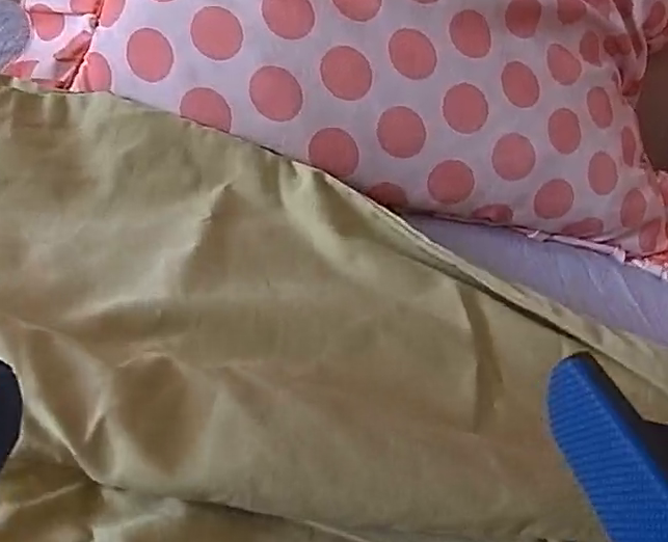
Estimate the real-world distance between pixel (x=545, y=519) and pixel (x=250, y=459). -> 10.8 centimeters
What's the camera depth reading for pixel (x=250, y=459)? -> 19.0 centimeters
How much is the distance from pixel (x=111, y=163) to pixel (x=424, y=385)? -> 18.0 centimeters
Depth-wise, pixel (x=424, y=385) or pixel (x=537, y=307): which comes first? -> Pixel (x=424, y=385)
